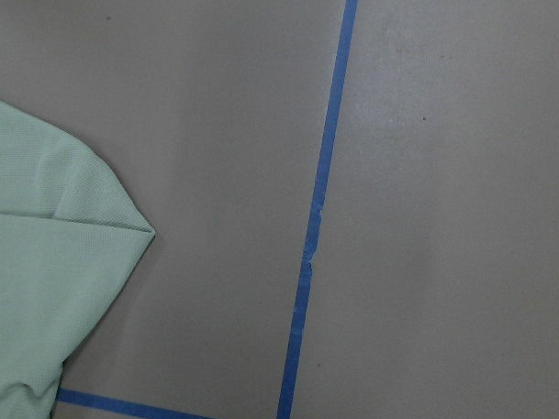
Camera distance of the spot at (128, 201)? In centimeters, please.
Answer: 34.9 cm.
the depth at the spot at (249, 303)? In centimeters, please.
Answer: 33.5 cm.
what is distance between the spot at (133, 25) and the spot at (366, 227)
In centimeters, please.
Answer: 27.6 cm.
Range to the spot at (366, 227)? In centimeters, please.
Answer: 33.9 cm.
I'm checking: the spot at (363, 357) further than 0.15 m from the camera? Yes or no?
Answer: Yes.
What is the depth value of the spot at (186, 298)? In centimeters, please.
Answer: 33.8 cm.
